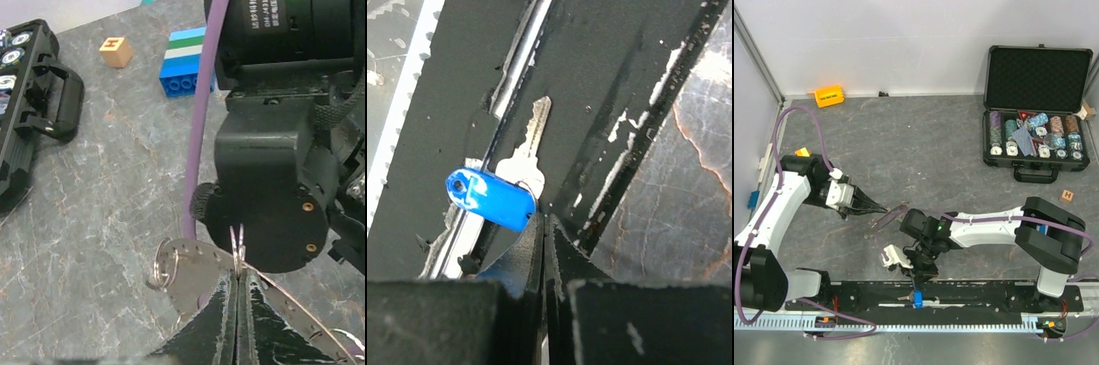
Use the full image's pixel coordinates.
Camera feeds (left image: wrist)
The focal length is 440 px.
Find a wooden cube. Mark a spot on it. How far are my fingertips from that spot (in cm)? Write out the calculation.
Where the fingertips would meet: at (239, 280), depth ≈ 14.9 cm
Wooden cube: at (116, 51), depth ≈ 61.4 cm
Forward = object depth − fingertip depth = 61.4 − 14.9 = 46.5 cm
Right of the fingertips ≈ -17.9 cm
Down from the fingertips ≈ -26.4 cm
Distance = √(forward² + right² + down²) = √(46.5² + (-17.9)² + (-26.4)²) = 56.4 cm
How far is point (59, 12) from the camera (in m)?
0.747
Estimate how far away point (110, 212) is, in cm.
48.5
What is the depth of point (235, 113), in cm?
19.4
